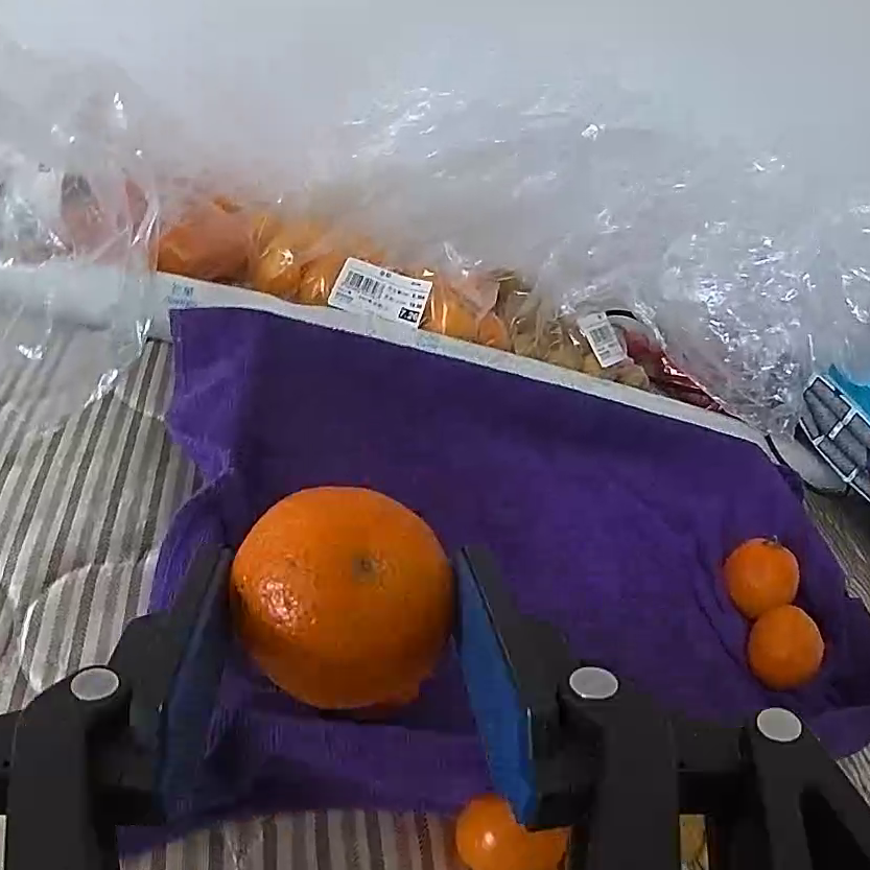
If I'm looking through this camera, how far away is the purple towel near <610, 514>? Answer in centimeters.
30.3 cm
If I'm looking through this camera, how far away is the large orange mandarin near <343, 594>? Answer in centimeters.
10.1 cm
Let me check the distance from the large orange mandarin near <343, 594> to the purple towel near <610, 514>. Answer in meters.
0.244 m
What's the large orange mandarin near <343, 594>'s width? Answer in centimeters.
3.9 cm
